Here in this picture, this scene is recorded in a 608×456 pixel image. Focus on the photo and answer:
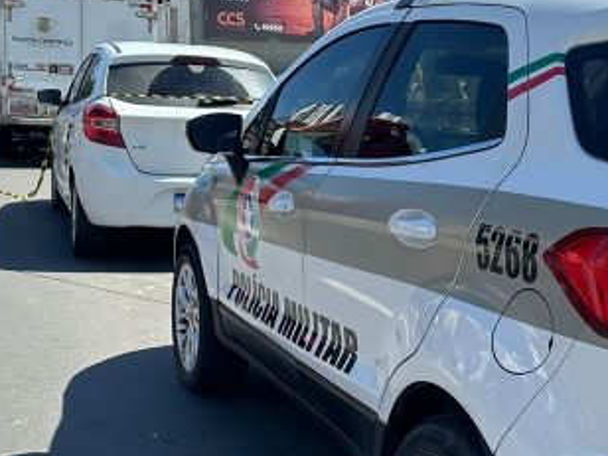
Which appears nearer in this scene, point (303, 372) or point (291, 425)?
point (303, 372)

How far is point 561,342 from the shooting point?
2462mm

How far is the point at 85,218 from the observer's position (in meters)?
9.05

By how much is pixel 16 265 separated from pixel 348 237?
19.2 feet

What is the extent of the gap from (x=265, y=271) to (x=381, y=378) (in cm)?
125

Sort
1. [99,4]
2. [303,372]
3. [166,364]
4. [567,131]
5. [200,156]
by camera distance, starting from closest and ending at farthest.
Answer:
[567,131] → [303,372] → [166,364] → [200,156] → [99,4]

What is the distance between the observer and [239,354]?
4.95m

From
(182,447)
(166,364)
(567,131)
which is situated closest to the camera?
(567,131)

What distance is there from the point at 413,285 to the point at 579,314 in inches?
31.0

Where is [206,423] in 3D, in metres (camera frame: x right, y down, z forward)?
(-0.45, 0.91, 5.35)

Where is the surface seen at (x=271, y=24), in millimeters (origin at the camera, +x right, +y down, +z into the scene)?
(-933, -5863, 33984)

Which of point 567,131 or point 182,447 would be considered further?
point 182,447

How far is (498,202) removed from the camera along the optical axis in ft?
9.18

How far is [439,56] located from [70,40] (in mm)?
14386

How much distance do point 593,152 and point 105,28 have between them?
15.7m

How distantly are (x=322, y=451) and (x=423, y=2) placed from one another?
213 centimetres

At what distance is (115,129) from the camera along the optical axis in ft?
28.3

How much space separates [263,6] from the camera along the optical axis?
33.9 meters

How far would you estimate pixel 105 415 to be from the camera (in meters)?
5.43

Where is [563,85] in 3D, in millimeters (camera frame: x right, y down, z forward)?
(615, -335, 2758)

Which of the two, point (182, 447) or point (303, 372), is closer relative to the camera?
point (303, 372)

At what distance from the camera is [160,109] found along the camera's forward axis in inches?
342

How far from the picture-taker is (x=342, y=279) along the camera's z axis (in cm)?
367
